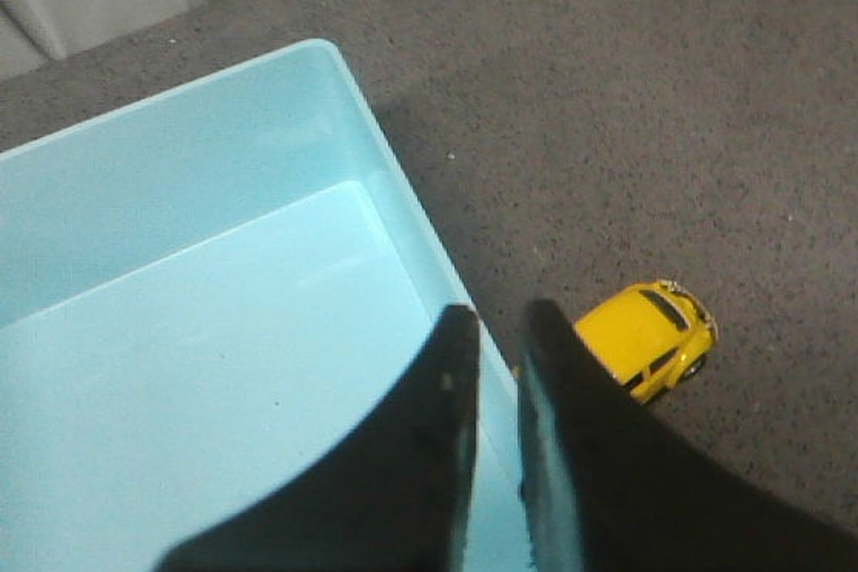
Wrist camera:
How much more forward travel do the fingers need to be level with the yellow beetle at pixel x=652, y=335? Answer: 18.7 centimetres
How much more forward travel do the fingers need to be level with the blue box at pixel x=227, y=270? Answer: 26.8 centimetres
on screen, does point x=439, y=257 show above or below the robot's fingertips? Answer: above
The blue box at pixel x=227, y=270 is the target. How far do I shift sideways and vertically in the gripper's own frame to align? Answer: left by 13.8 centimetres, down by 11.7 centimetres
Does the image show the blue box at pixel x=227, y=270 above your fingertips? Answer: yes
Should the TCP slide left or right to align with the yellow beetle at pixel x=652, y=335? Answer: right
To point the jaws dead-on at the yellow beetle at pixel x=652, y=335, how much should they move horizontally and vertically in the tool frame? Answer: right by 7.2 centimetres, down by 10.8 centimetres
